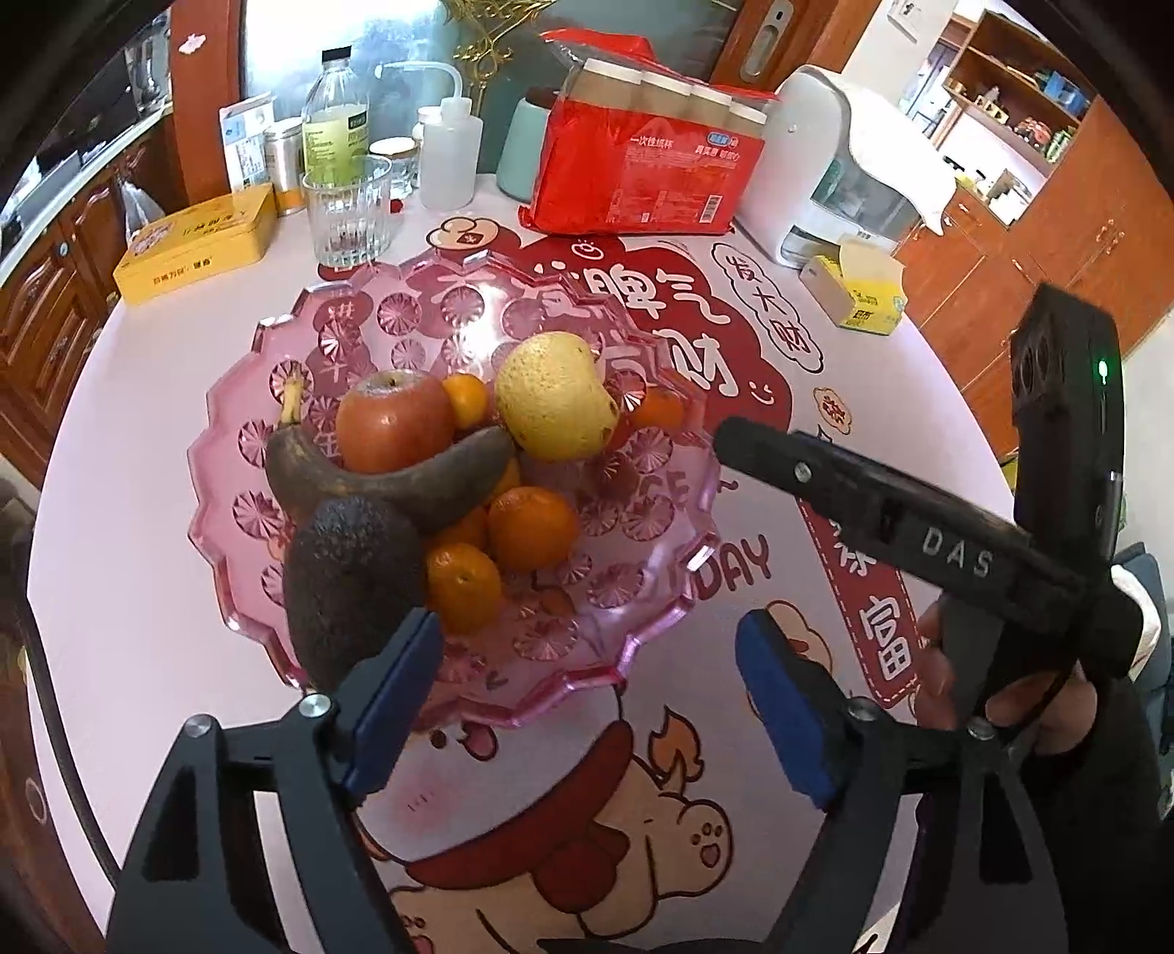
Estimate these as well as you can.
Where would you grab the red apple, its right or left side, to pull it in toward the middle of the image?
Right
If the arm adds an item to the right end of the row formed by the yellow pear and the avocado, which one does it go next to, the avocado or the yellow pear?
The yellow pear
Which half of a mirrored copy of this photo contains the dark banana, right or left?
Right
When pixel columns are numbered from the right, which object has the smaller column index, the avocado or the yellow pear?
The yellow pear
